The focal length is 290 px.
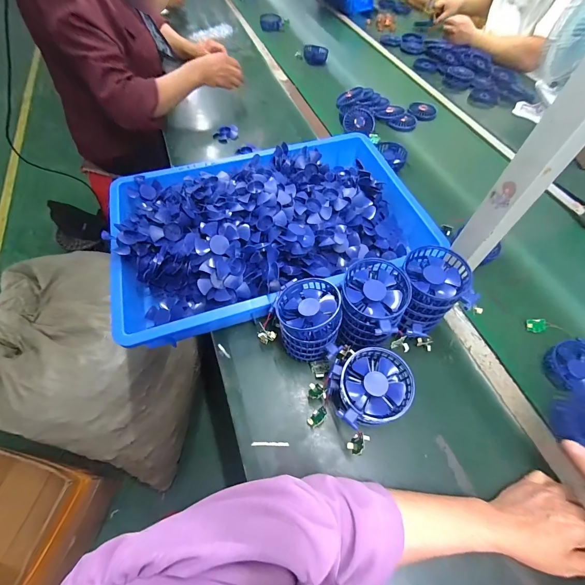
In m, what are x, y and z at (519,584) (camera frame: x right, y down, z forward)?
(0.272, 0.350, 0.349)

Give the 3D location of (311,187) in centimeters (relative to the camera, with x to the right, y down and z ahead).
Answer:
(3.8, -20.4, 56.5)

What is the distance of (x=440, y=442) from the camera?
433 millimetres

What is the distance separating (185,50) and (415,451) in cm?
122.7

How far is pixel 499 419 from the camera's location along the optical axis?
429 millimetres

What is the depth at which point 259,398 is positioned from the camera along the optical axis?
462 mm

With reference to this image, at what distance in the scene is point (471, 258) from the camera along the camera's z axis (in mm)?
427

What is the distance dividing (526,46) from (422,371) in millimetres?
1158

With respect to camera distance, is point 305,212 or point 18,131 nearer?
point 305,212

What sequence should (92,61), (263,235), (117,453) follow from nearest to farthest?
(263,235), (92,61), (117,453)

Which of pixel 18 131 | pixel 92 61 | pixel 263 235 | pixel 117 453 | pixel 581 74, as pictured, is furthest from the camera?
pixel 18 131

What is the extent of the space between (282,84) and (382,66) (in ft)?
1.135

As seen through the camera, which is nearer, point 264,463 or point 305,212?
point 264,463

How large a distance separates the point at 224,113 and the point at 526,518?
1.092 meters

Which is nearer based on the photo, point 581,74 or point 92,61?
point 581,74

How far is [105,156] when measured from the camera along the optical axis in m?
1.056

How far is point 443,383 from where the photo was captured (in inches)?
18.56

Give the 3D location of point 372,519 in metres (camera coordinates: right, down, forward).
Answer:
(0.087, 0.248, 0.317)

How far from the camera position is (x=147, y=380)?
86.3 cm

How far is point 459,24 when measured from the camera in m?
1.027

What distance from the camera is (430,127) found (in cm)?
82.9

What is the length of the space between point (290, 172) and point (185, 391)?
2.592 ft

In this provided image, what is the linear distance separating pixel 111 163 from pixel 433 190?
1.110 m
